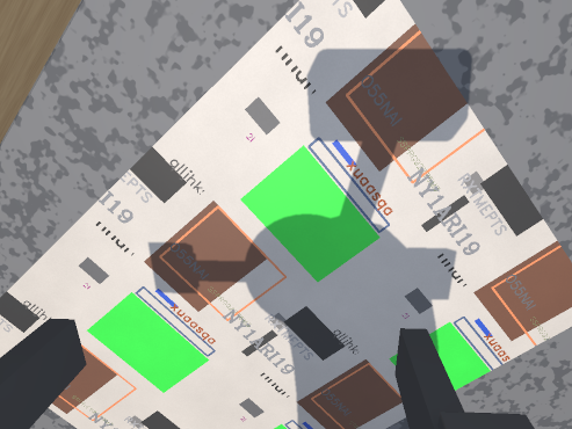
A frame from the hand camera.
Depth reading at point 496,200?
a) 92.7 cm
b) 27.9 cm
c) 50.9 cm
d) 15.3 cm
d
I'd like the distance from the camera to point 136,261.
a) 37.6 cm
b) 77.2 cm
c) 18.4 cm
c
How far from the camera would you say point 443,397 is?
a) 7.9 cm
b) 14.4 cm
a
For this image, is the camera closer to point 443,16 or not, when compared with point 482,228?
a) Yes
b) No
a
